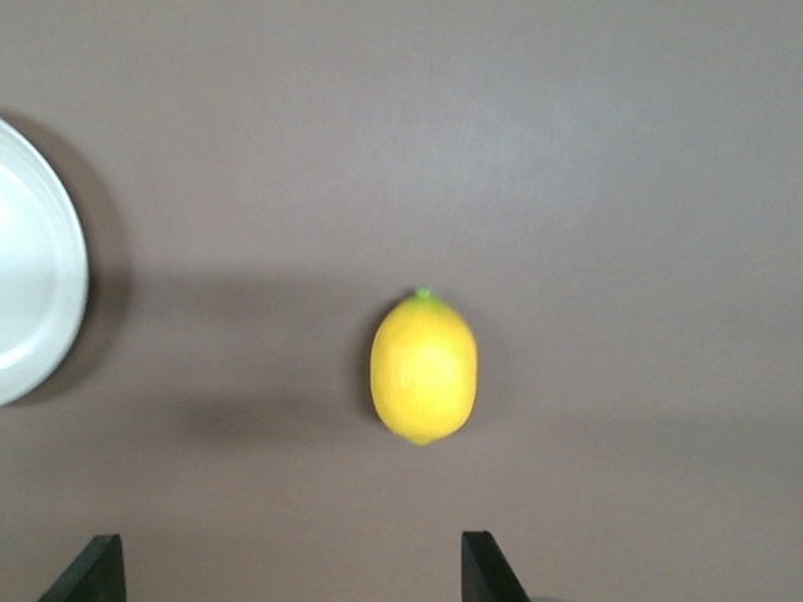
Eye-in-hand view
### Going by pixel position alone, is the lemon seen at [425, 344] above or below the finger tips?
Above.

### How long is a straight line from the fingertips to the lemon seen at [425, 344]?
168 mm.

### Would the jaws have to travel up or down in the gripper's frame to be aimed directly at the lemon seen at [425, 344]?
Up.

